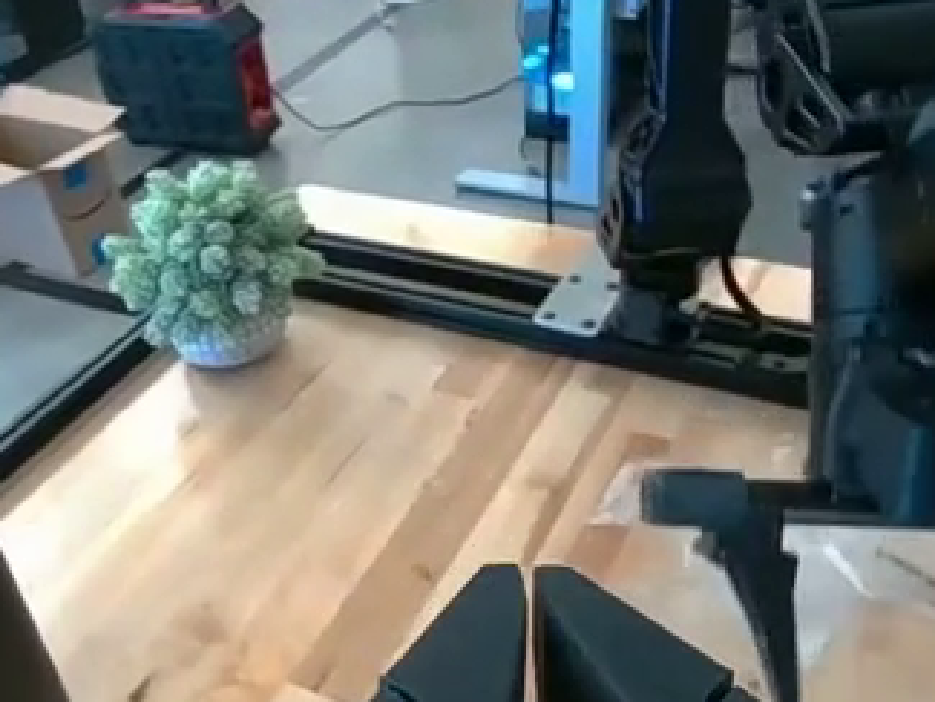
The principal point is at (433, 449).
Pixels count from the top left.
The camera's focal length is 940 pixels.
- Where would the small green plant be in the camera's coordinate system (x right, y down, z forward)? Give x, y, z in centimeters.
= (-14.8, -12.8, 62.5)
